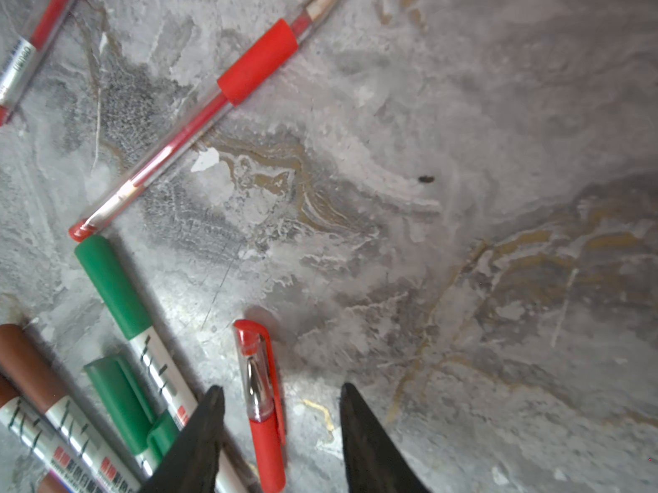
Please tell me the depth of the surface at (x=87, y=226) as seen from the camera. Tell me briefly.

Close to 0.103 meters.

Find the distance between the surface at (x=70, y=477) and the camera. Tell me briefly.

0.113 meters or so.

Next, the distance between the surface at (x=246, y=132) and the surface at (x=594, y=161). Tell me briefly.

Looks like 0.116 meters.

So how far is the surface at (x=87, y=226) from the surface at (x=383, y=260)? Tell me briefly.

Around 0.121 meters.

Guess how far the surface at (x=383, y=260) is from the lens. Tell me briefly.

Roughly 0.108 meters from the viewpoint.

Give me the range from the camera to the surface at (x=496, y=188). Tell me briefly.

About 0.105 meters.

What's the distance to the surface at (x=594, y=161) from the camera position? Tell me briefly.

That's 0.103 meters.

